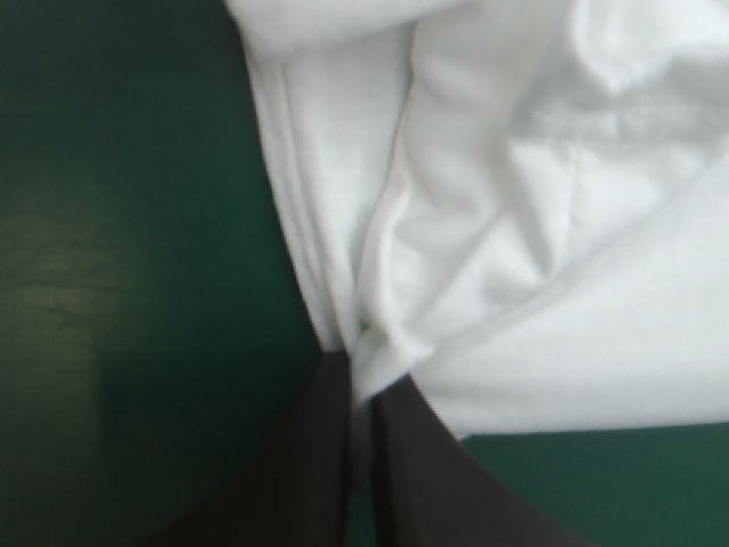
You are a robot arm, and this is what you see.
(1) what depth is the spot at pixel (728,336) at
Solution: 117mm
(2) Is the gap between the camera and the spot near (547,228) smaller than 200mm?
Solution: yes
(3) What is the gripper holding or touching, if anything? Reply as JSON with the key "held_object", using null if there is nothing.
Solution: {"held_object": "white cloth"}
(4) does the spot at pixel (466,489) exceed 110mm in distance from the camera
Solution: no
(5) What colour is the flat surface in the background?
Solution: The flat surface is dark green.
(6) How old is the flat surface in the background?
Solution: Can't tell from the photo.
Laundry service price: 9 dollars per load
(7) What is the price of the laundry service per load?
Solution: 9 dollars
